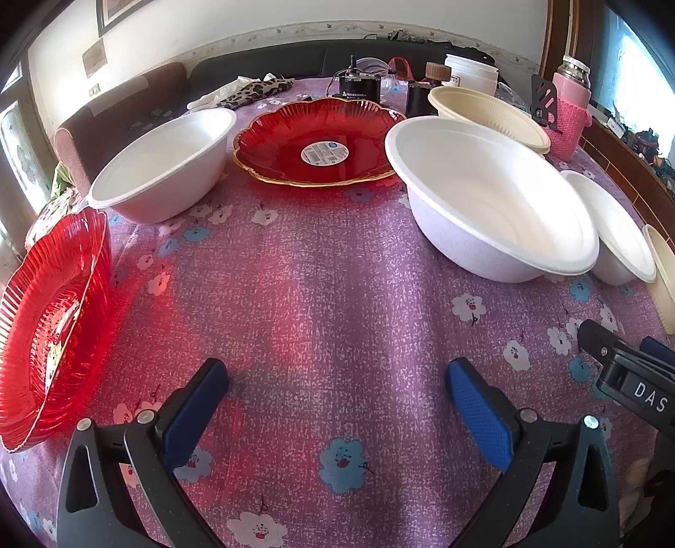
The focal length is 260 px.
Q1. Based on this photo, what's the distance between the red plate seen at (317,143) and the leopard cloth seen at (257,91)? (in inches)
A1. 11.7in

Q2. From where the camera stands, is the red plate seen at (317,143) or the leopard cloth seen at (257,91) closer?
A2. The red plate

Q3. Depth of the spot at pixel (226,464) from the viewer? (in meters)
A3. 0.086m

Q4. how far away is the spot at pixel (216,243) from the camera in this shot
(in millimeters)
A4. 160mm

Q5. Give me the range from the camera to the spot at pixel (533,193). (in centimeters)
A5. 14.7cm

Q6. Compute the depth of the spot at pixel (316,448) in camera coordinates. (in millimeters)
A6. 92mm

